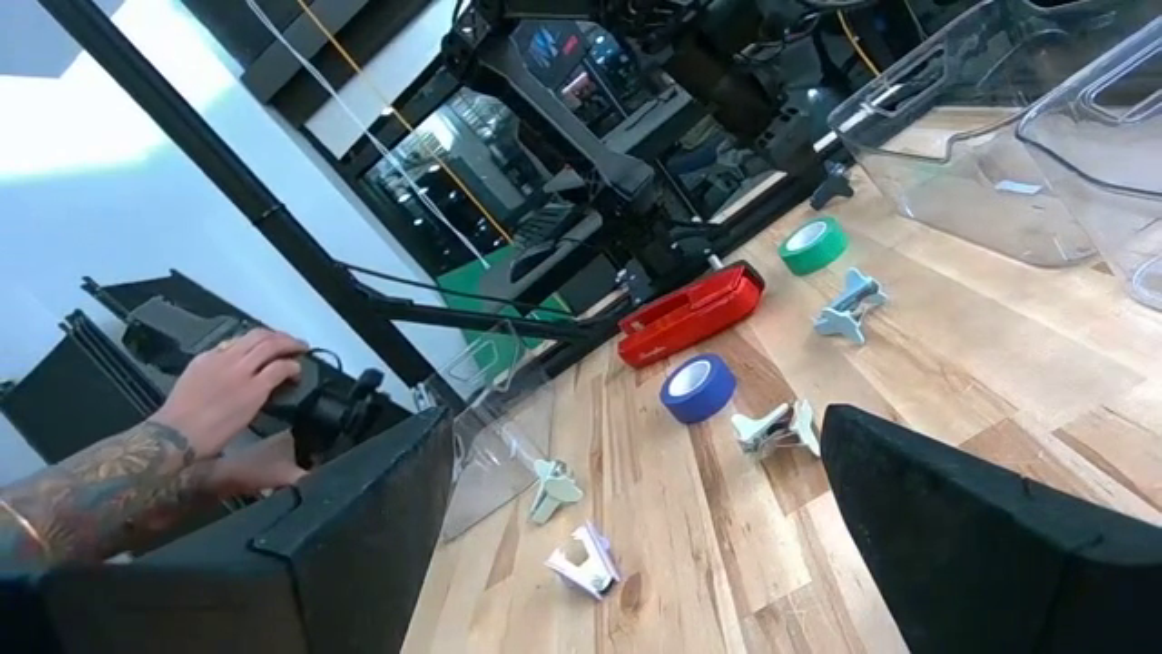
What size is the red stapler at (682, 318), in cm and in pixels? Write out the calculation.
Physical size ≈ 16.7 cm
Edges: (619, 350), (760, 279)
Size in the image = √((760 − 619)² + (350 − 279)²) = 158 px
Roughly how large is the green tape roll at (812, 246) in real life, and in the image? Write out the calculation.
Physical size ≈ 5.7 cm
Edges: (786, 265), (839, 229)
Size in the image = √((839 − 786)² + (265 − 229)²) = 64 px
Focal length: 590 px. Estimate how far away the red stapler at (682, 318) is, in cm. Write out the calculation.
Distance = focal length × physical size / size in the image = 590 × 16.7 / 158 = 62.4 cm
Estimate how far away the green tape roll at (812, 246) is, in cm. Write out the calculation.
Distance = focal length × physical size / size in the image = 590 × 5.7 / 64 = 52.5 cm
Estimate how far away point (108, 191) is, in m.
2.839
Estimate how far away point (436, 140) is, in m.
3.497
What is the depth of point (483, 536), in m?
0.575
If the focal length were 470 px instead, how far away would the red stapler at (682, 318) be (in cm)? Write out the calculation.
Distance = focal length × physical size / size in the image = 470 × 16.7 / 158 = 49.7 cm
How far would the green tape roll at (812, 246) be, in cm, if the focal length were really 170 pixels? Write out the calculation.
Distance = focal length × physical size / size in the image = 170 × 5.7 / 64 = 15.1 cm
